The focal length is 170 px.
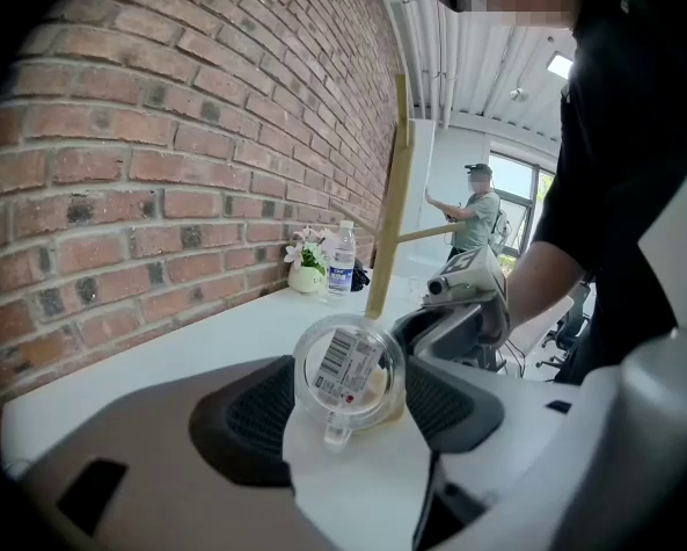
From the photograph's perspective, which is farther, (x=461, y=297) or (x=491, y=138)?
(x=491, y=138)

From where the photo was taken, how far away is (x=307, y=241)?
496 millimetres

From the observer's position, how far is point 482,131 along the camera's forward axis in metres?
1.713

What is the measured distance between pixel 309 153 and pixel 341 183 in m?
0.251

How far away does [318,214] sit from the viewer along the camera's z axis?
2.060 feet

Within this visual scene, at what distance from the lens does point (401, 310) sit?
1.687 ft

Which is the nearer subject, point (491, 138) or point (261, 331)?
point (261, 331)

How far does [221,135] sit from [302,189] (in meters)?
0.289

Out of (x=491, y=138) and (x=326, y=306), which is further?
(x=491, y=138)

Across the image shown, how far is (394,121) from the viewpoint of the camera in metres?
1.123

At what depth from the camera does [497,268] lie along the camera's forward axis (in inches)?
6.96

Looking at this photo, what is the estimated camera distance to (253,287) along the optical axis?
44.1cm

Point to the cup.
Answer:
[348,364]

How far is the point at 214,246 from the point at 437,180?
2.766 m

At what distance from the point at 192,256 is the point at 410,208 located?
1.361 metres

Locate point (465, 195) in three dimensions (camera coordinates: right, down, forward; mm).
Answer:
(1731, -1150, 2058)

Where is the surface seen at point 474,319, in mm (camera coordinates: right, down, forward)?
(127, 44, 144)

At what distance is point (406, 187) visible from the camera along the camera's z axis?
15.7 centimetres
